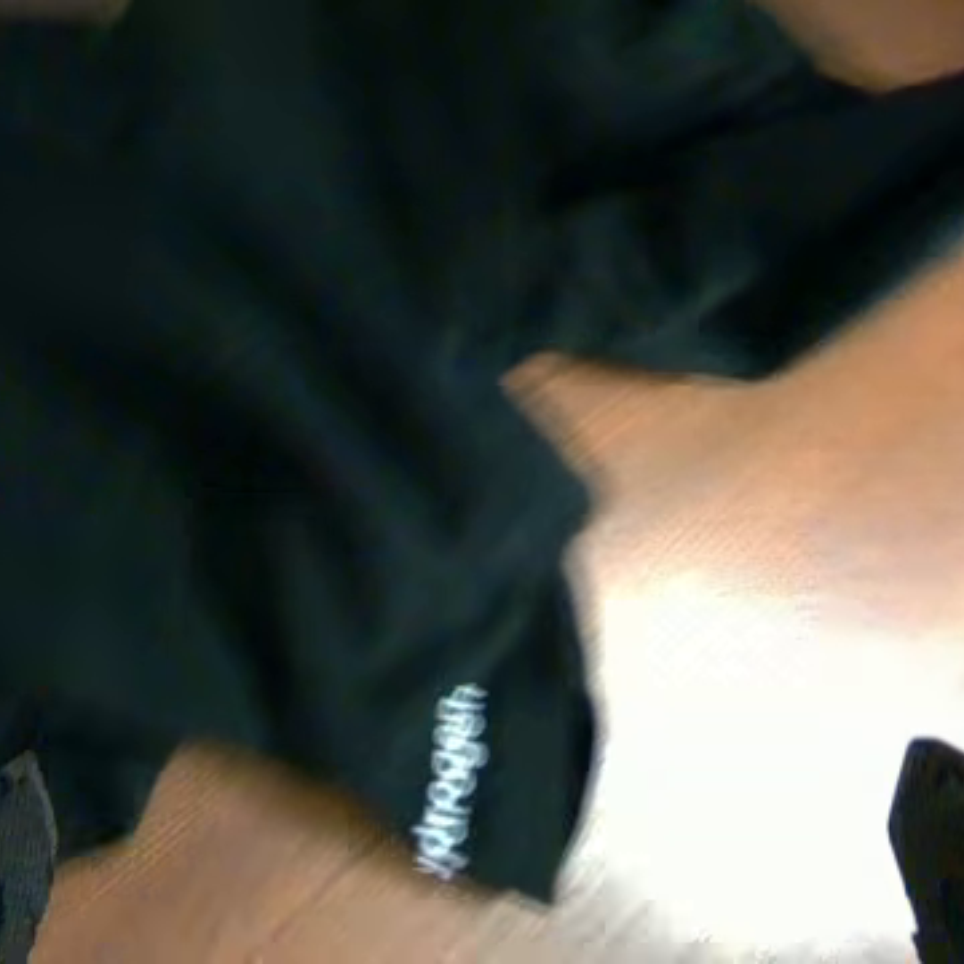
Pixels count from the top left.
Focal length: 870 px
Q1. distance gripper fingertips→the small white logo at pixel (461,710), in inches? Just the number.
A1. 4.9

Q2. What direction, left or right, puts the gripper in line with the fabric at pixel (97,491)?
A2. left

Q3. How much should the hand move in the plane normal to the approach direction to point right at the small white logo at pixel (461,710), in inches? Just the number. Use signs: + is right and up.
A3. -0.2, -2.9

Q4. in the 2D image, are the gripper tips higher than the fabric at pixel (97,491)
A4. no

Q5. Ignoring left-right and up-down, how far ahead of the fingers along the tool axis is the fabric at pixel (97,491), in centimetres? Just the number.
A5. 9.9

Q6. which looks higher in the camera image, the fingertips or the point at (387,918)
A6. the fingertips

